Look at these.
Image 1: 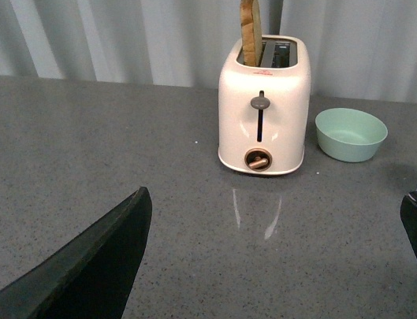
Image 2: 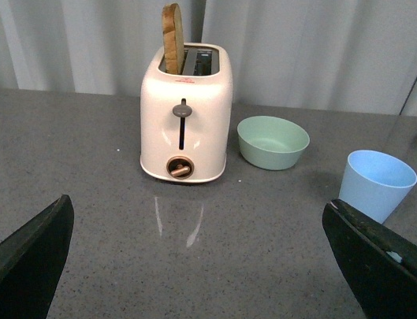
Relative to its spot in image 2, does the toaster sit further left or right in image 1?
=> right
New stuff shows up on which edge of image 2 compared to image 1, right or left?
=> right
